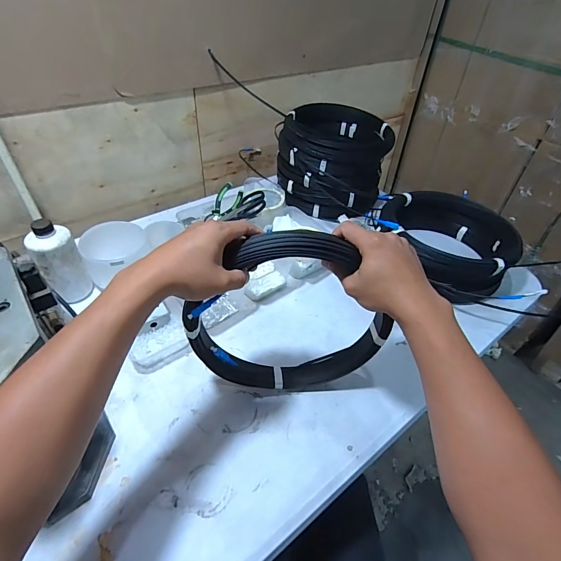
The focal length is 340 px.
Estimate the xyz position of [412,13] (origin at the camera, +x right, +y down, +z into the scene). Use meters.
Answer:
(0.450, -0.906, 1.172)

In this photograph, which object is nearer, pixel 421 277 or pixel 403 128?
pixel 421 277

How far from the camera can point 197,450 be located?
0.483 m

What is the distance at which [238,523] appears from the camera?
42.0 cm

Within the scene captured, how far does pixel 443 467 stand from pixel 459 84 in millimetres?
1385

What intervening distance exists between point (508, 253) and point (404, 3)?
94.1 centimetres

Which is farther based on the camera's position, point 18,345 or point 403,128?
point 403,128

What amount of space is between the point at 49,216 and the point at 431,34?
4.618 ft

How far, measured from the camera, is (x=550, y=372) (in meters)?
1.387

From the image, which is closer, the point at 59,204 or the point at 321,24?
the point at 59,204

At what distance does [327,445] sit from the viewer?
492mm

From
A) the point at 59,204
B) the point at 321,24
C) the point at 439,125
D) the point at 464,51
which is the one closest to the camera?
the point at 59,204

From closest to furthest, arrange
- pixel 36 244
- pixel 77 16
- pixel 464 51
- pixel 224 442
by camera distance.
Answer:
pixel 224 442 < pixel 36 244 < pixel 77 16 < pixel 464 51

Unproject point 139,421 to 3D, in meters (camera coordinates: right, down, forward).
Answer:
(-0.208, 0.208, 0.511)

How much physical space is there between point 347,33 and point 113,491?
1281 millimetres

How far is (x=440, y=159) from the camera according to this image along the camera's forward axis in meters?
1.430

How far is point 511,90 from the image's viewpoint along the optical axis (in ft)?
3.744

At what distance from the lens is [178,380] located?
56.5 centimetres

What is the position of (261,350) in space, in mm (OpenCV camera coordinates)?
(-34, 125, 615)

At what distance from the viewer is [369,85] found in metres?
1.199

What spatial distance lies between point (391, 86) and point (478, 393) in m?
1.249

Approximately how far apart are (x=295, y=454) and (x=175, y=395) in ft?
0.680

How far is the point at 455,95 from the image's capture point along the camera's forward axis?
1284 millimetres
